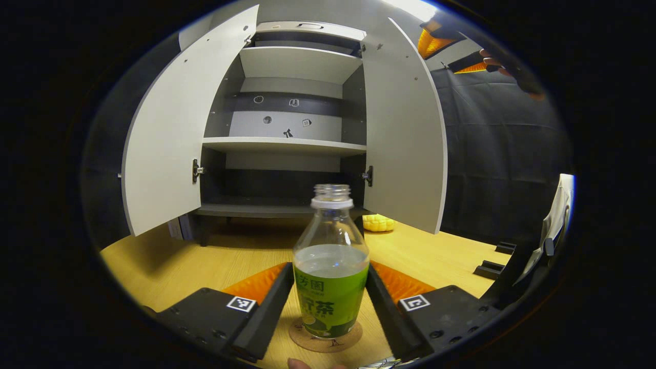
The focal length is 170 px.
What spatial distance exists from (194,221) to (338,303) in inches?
18.41

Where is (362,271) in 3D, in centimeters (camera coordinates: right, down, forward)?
(2.6, 7.2, 10.6)

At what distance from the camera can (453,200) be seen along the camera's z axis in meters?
0.89

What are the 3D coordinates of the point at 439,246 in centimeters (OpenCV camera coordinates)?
(39.8, 23.9, 44.4)

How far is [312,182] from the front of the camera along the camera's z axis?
0.67 meters

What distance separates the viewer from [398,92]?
0.30 metres

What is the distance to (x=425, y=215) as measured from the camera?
258 millimetres

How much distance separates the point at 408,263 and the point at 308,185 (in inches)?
19.36

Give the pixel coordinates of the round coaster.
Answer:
(327, 345)

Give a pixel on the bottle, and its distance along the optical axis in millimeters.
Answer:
(331, 266), 101 millimeters

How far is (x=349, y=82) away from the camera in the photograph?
0.60m

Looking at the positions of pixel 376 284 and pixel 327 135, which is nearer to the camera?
pixel 376 284

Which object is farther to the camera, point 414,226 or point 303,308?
point 414,226

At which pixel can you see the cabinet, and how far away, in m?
(287, 123), 0.643 m

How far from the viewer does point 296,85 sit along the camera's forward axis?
2.076ft

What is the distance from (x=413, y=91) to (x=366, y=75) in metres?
0.28

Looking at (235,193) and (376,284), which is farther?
(235,193)

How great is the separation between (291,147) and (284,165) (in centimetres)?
19.0

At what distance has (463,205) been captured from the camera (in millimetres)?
881

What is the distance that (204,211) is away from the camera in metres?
0.33
